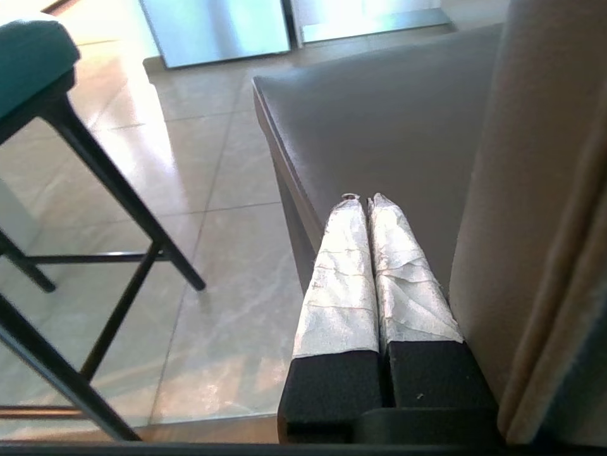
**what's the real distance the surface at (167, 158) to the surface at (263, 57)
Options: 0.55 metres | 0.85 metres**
0.85 metres

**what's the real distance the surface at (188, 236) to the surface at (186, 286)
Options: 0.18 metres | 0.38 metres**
0.18 metres

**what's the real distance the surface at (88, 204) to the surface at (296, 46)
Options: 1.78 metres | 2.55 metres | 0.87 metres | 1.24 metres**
1.24 metres

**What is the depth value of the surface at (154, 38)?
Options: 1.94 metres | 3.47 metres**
1.94 metres

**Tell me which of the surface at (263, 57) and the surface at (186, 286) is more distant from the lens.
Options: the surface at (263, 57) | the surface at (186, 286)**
the surface at (263, 57)

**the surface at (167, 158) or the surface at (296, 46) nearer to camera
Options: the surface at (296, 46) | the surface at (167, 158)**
the surface at (167, 158)

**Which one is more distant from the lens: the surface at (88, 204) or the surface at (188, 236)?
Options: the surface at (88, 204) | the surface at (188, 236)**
the surface at (88, 204)

